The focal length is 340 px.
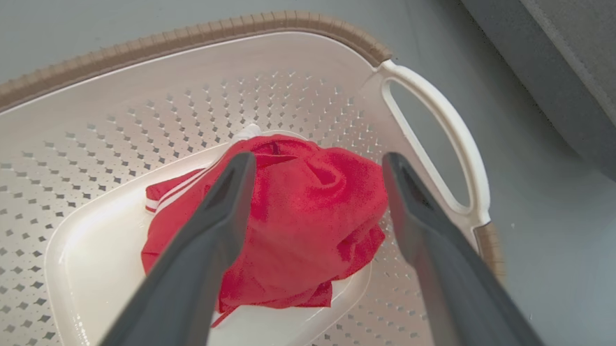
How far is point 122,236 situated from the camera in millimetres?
294

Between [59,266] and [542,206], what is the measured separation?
0.48 meters

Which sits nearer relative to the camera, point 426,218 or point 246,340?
point 426,218

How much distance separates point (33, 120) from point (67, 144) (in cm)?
3.2

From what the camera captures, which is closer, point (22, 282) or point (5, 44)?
point (22, 282)

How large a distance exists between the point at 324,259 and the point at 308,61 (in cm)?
13.5

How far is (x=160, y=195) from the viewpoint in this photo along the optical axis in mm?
286

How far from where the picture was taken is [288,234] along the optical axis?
182 millimetres

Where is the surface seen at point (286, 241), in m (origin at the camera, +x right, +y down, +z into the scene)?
(-0.011, 0.036, 0.184)

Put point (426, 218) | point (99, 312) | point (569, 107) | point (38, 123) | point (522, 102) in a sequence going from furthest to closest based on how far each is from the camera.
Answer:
point (522, 102) > point (569, 107) > point (99, 312) > point (38, 123) > point (426, 218)

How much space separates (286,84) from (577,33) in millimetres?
253

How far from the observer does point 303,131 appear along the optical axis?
1.009 ft

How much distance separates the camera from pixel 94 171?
0.857ft

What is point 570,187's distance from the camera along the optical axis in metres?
0.39

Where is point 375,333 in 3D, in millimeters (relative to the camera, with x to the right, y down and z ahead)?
(44, 105, 227)

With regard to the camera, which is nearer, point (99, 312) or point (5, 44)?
point (99, 312)

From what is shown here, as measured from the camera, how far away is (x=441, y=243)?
0.220 feet

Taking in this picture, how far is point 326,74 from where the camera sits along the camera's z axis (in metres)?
0.24

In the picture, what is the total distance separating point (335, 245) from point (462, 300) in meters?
0.12

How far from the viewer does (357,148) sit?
26.7 centimetres

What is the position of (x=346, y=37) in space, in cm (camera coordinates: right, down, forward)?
(2.5, -8.6, 20.7)

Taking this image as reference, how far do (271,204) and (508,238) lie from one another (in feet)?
0.98

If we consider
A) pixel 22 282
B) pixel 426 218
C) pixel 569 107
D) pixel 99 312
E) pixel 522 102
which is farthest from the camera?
pixel 522 102
